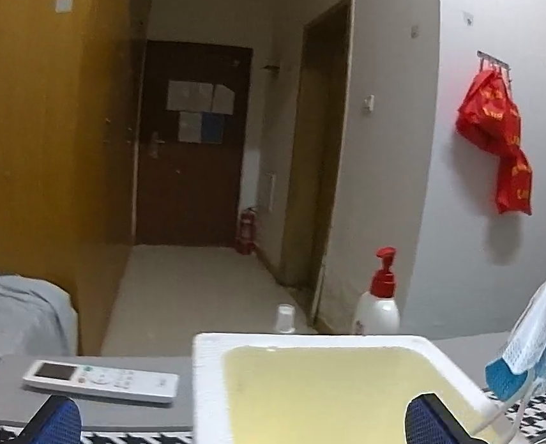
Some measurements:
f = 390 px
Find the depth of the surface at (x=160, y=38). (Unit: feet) 11.4 feet.
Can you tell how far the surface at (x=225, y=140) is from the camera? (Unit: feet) 12.5 feet.
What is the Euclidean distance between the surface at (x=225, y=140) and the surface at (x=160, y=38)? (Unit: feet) 4.1 feet.
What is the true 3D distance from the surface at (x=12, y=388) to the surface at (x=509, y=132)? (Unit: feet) 5.6 feet.
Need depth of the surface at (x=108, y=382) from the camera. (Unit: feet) 1.3 feet.
